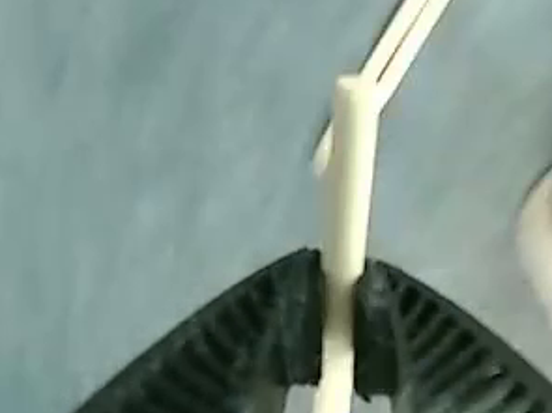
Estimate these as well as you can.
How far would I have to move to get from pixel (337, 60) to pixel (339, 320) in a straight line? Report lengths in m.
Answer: 0.148m
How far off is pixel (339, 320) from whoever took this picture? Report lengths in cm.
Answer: 13.1cm
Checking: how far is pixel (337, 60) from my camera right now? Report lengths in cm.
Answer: 26.4cm
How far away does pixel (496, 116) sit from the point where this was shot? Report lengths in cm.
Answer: 27.2cm
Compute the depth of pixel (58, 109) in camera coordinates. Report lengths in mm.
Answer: 256mm
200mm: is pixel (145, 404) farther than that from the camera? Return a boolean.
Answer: False
